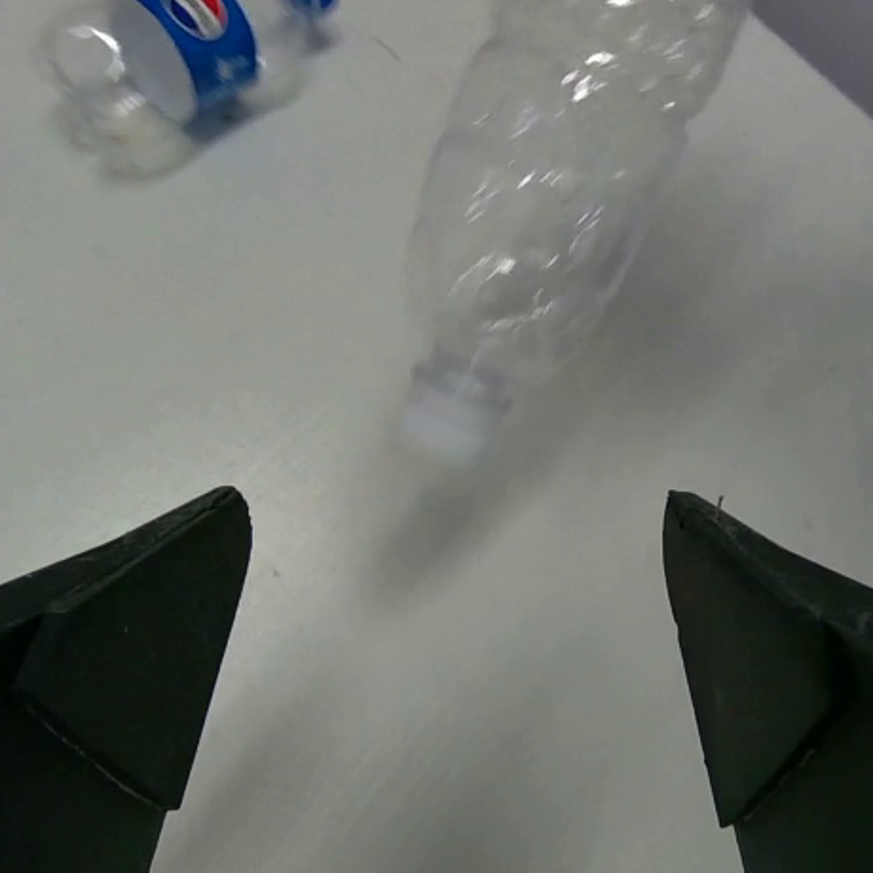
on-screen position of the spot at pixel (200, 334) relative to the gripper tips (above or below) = above
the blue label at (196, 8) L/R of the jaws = left
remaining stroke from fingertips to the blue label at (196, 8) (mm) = 276
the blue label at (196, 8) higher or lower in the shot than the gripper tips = higher
